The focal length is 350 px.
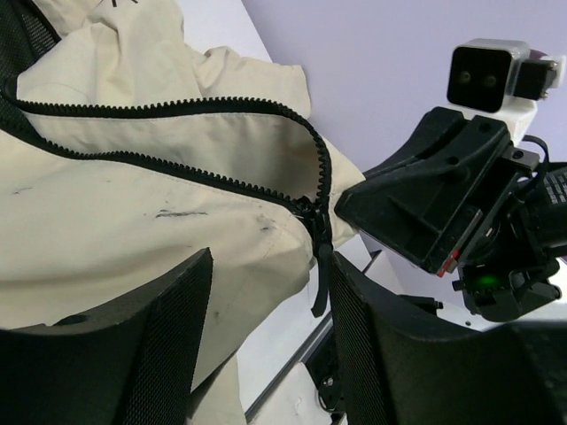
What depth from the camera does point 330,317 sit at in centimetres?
54.3

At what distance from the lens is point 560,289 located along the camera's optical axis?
309 millimetres

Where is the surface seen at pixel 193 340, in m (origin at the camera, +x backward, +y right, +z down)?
(-0.120, -0.031, 0.044)

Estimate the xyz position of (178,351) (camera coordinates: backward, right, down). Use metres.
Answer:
(-0.103, -0.031, 0.041)

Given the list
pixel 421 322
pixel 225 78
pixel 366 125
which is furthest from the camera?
pixel 366 125

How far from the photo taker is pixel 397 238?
8.27 inches

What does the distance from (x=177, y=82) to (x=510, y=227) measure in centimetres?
33.4

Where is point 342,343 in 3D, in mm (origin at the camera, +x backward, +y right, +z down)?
(-114, 20, 43)

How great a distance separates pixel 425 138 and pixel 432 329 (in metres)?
0.182

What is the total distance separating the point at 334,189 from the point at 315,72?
60.7cm

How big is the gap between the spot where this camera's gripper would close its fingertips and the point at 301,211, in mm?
32

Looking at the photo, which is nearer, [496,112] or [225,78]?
[496,112]

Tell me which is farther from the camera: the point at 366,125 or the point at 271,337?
the point at 366,125

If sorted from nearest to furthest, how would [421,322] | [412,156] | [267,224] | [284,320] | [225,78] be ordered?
1. [421,322]
2. [267,224]
3. [412,156]
4. [284,320]
5. [225,78]

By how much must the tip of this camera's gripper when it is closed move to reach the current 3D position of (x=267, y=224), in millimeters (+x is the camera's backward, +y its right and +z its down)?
(-16, -1, -13)

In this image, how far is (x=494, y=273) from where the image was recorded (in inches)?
11.59

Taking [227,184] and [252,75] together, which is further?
[252,75]

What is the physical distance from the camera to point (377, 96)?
666 millimetres

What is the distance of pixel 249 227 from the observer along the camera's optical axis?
16.7cm

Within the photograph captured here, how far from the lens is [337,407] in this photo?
459 mm

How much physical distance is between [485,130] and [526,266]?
137 mm

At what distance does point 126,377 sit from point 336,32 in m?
0.726

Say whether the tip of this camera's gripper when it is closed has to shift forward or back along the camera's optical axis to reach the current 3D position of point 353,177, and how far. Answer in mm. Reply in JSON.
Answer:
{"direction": "forward", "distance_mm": 35}

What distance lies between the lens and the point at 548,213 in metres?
0.246

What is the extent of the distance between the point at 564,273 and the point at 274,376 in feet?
1.052

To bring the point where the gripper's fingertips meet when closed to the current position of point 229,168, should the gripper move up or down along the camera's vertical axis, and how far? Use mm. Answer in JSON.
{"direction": "up", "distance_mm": 47}

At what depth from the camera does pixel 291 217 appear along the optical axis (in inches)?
6.57
